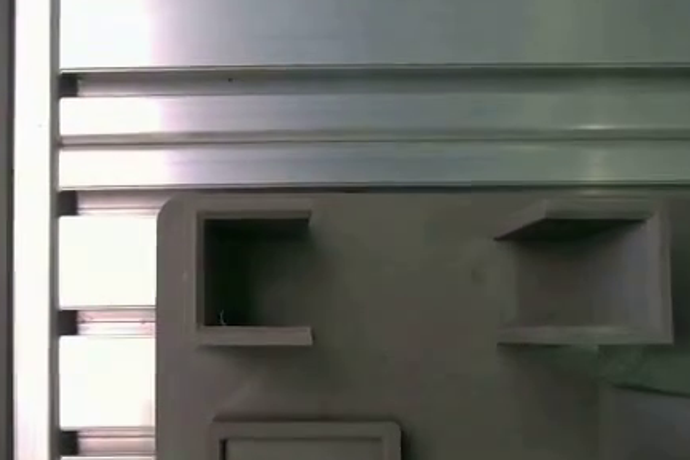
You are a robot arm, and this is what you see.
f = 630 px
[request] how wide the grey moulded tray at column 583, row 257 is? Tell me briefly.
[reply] That'd be about 0.049 m.
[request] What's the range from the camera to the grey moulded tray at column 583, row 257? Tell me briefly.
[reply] 0.195 m or so.
